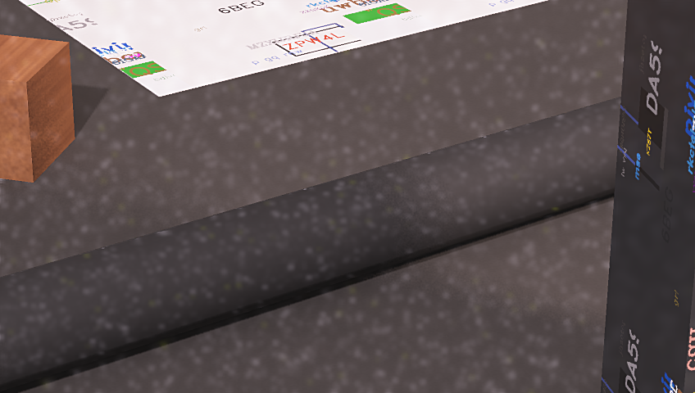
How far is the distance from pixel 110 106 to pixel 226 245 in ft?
0.463

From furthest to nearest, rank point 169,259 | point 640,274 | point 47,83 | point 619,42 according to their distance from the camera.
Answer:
point 619,42, point 47,83, point 169,259, point 640,274

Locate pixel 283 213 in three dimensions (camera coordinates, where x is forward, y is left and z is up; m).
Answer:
(0.491, 0.015, -0.004)

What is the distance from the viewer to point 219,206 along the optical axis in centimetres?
54.9

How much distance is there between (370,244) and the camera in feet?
1.638

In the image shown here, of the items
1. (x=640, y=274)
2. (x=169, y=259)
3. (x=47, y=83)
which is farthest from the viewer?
(x=47, y=83)

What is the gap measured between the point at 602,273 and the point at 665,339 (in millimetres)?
126

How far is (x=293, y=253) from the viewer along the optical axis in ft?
1.600

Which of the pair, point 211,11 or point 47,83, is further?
point 211,11

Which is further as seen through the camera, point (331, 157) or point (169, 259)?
point (331, 157)

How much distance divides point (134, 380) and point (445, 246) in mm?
94

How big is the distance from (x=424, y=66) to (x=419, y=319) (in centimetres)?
15.9

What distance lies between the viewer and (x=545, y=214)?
536 millimetres

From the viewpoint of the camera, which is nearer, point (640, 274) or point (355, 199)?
point (640, 274)

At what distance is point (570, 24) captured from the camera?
2.198ft

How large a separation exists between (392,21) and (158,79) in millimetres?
88

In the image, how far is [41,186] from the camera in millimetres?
560

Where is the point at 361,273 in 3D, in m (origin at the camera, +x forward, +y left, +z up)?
(0.506, -0.003, -0.019)

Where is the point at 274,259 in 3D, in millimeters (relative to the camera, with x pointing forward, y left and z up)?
(485, 17, -15)

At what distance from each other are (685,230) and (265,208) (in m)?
0.143

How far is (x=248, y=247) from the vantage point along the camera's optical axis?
0.482 m

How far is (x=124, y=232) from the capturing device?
53.6 centimetres

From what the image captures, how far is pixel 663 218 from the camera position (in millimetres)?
384
